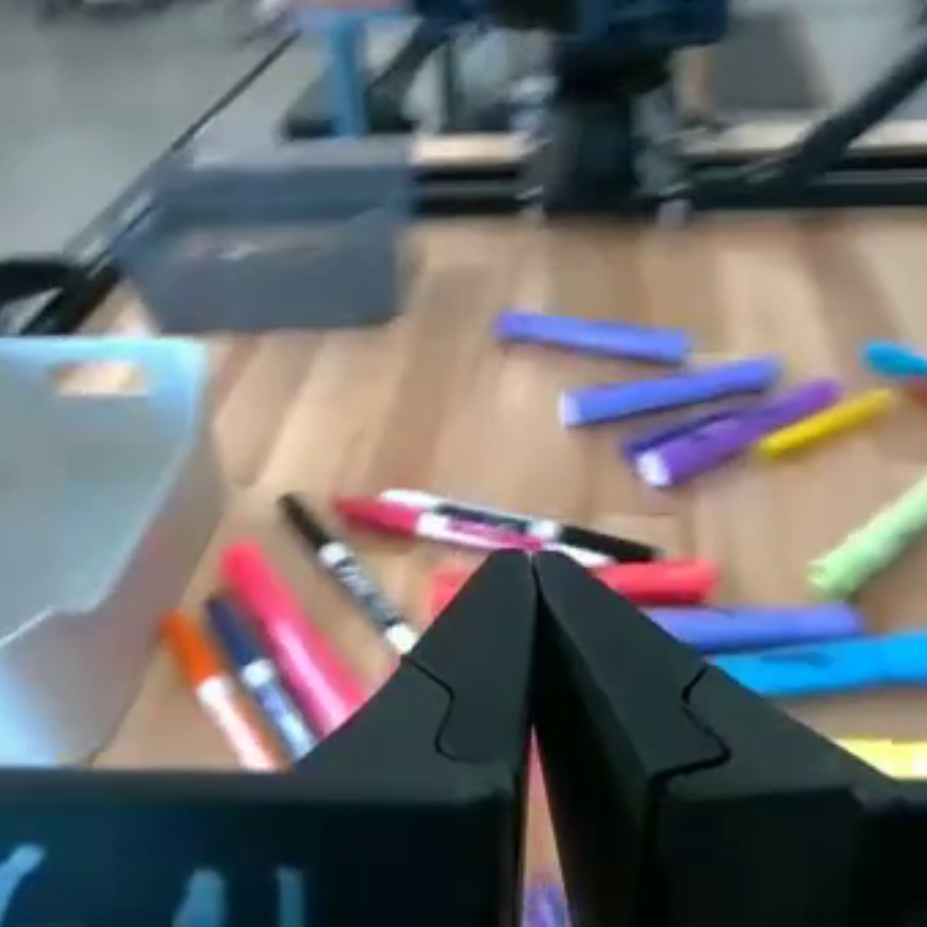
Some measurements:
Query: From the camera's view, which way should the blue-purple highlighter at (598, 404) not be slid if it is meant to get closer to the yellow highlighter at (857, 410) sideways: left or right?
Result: Left
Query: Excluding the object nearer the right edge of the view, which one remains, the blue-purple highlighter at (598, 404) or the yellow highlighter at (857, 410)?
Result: The blue-purple highlighter
